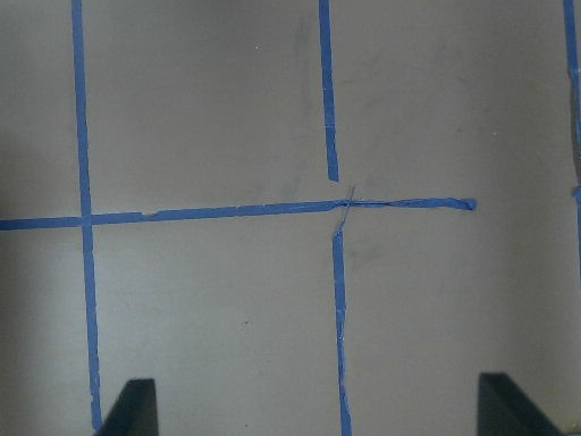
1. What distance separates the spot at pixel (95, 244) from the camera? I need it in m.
around 0.514m
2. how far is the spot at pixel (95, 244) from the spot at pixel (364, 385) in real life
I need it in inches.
around 11.7in
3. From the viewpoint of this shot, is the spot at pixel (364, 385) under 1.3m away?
yes
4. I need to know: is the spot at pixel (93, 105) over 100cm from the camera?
no
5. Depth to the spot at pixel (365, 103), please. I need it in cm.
around 51.2cm
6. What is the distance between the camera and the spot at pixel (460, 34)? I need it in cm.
around 51.0cm
